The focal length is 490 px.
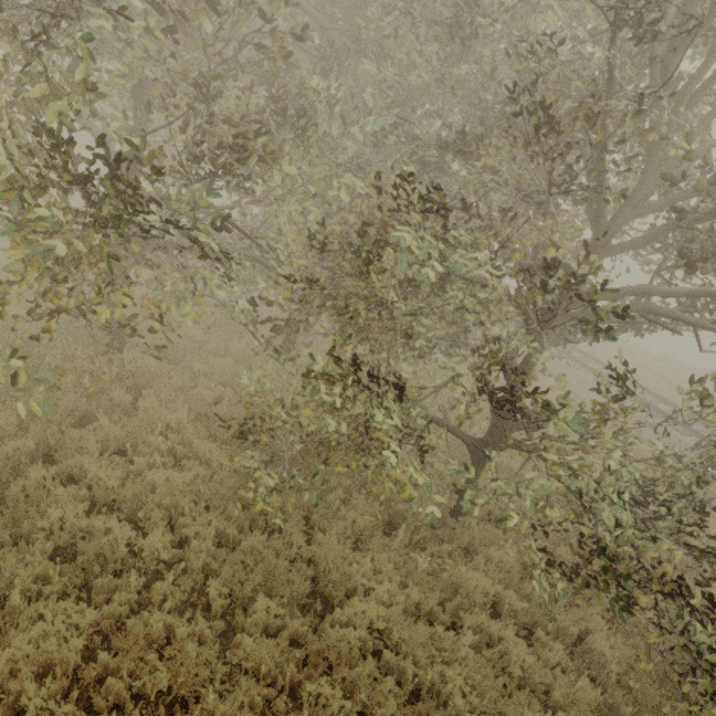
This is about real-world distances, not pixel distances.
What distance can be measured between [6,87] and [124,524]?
16.7 feet

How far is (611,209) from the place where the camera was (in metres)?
10.2

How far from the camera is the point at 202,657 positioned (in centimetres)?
491

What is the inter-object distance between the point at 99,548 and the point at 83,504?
73cm

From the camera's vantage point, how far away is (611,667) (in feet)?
21.8

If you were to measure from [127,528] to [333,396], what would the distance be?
3235mm

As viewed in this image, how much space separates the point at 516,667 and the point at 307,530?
329 cm

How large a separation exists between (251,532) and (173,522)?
1269 millimetres

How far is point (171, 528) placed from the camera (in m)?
6.75

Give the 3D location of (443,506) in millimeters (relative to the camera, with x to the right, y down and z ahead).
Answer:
(1479, 2643, 8817)

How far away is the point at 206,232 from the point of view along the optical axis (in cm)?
465

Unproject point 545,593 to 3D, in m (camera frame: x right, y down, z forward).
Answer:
(2.17, 2.77, 5.92)

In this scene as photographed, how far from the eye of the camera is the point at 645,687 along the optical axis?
6234mm

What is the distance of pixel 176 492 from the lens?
681 cm

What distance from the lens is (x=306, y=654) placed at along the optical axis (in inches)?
228

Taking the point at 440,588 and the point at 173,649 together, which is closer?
the point at 173,649

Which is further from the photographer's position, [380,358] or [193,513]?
[193,513]

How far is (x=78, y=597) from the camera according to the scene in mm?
5394

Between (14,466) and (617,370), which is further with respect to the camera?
(14,466)

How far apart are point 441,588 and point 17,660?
530 cm

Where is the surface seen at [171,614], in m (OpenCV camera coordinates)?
(-2.18, 2.99, 5.47)

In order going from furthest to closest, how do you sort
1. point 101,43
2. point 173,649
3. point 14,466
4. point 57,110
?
point 14,466, point 101,43, point 173,649, point 57,110

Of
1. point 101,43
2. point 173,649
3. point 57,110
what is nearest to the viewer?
point 57,110
